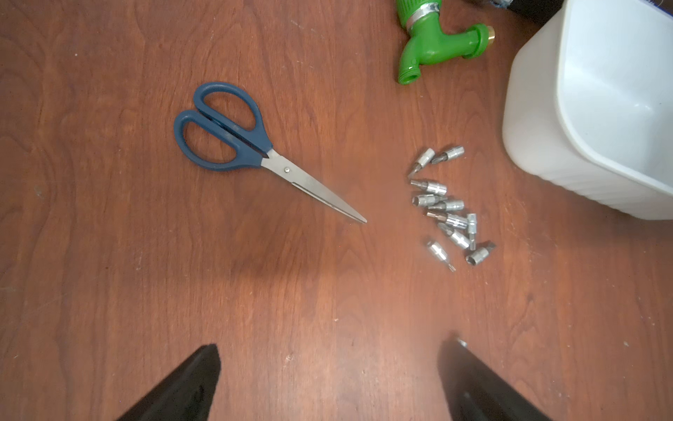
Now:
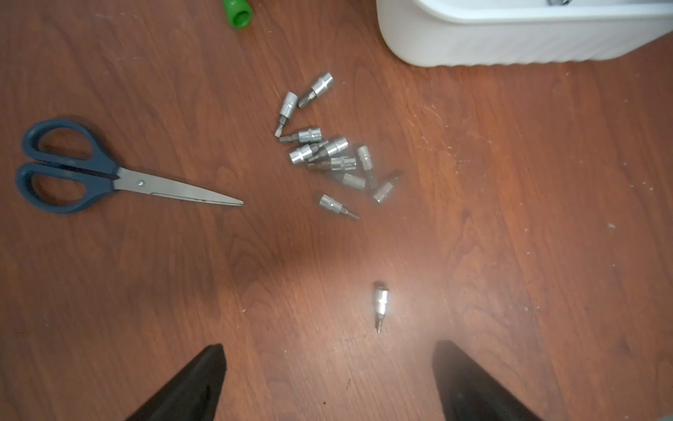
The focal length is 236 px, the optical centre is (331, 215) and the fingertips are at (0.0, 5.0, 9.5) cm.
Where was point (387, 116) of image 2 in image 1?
[490, 197]
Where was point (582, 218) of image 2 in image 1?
[608, 330]
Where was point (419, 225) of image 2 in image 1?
[495, 294]
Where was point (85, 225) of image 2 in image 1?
[215, 185]
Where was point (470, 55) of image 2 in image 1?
[562, 179]
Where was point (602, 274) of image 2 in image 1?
[615, 382]
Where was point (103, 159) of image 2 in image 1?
[262, 136]
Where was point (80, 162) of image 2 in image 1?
[241, 130]
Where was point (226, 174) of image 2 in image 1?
[357, 191]
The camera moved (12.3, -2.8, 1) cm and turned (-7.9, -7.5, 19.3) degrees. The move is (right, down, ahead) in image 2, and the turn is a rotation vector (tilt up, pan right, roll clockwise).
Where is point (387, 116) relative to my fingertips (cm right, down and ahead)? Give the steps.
Match in image 1: (490, 197)
Lens distortion: small
Corrected for the turn = (490, 197) rotated by (7.9, 7.5, -19.3) degrees = (523, 95)
Shift in x = 523 - 387 = 136 px
Pixels from centre = 523 - 331 = 192 px
Depth = (focal length · move right - pixels from centre · move ahead) / shift = (236 · 12.3 - 192 · 1) / 136 = (2902.8 - 192) / 136 = 2710.8 / 136 = 19.9 cm
Right of the camera ≈ 4.7 cm
Down from the camera ≈ -7.8 cm
From the fingertips = (right, down, depth) - fingertips = (4.7, -7.8, 19.9) - (0.0, 5.0, 9.5) = (4.7, -12.8, 10.4) cm
Between the fingers? no
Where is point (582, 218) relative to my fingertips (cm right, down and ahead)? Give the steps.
Match in image 1: (608, 330)
Lens distortion: small
Corrected for the turn = (608, 330) rotated by (7.9, 7.5, -19.3) degrees = (706, 194)
Shift in x = 706 - 582 = 124 px
Pixels from centre = 706 - 331 = 375 px
Depth = (focal length · move right - pixels from centre · move ahead) / shift = (236 · 12.3 - 375 · 1) / 124 = (2902.8 - 375) / 124 = 2527.8 / 124 = 20.4 cm
Right of the camera = (x - centre x) · depth / focal length = (582 - 331) · 20.4 / 236 = 21.7 cm
Down from the camera = (y - centre y) · depth / focal length = (218 - 215) · 20.4 / 236 = 0.3 cm
From the fingertips = (right, down, depth) - fingertips = (21.7, 0.3, 20.4) - (0.0, 5.0, 9.5) = (21.7, -4.7, 10.9) cm
Between the fingers? no
